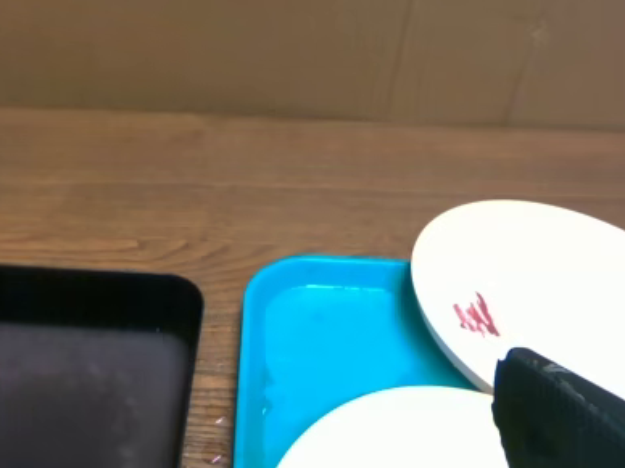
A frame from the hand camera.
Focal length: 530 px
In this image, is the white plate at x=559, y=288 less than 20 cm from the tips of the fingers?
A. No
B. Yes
A
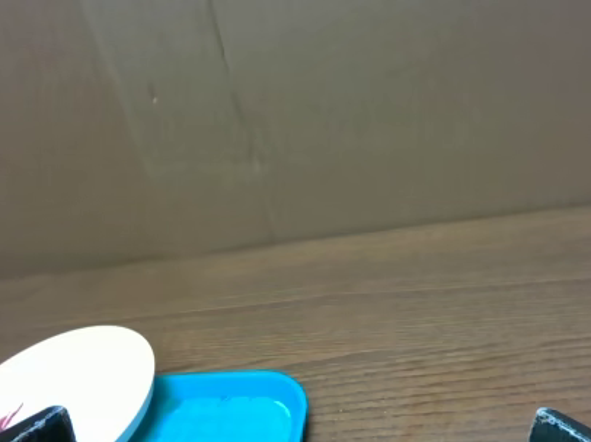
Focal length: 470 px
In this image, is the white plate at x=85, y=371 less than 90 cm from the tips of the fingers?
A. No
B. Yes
B
